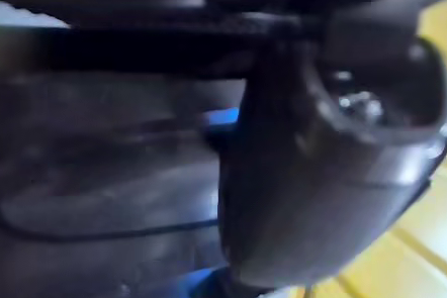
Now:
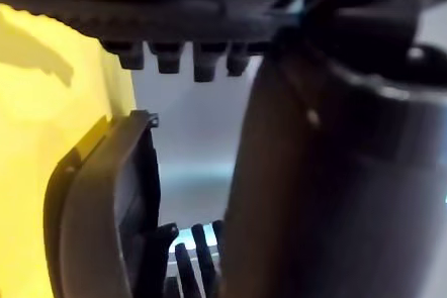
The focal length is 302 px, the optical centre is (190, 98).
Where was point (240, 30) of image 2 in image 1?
on the gripper
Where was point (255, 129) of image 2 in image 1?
on the gripper
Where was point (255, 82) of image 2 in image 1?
moved
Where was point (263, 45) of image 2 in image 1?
on the gripper
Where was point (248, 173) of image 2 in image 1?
on the gripper
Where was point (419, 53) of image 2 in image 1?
on the gripper
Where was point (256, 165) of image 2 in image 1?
on the gripper
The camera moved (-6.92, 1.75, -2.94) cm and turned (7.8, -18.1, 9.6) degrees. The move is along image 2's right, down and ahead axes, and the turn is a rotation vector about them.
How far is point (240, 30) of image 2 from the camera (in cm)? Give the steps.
In image 1: it moves with the camera, so can't triangulate
Estimated depth ≈ 6.3 cm
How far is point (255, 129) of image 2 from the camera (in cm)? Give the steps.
In image 1: it moves with the camera, so can't triangulate
Estimated depth ≈ 6.2 cm
